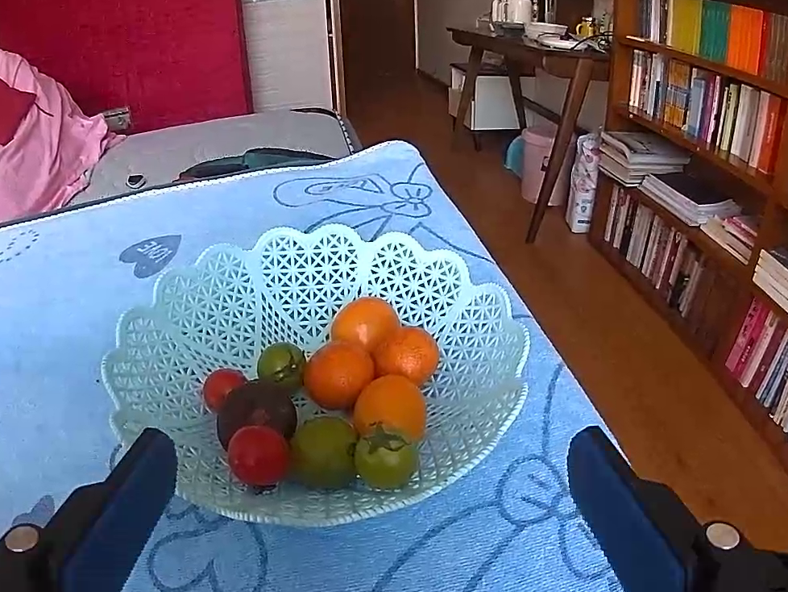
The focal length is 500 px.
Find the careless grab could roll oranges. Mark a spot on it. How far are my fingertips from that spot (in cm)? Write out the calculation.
Where the fingertips would meet: pixel (371, 433), depth: about 12.9 cm
Careless grab could roll oranges: pixel (338, 373), depth: about 25.2 cm
Forward = object depth - fingertip depth = 25.2 - 12.9 = 12.3 cm
Right of the fingertips: about -1.6 cm
Down from the fingertips: about 0.3 cm
Straight-line distance = sqrt(forward^2 + right^2 + down^2) = sqrt(12.3^2 + (-1.6)^2 + 0.3^2) = 12.4 cm
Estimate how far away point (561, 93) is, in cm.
232.7
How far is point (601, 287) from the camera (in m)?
1.609
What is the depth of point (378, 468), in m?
0.200
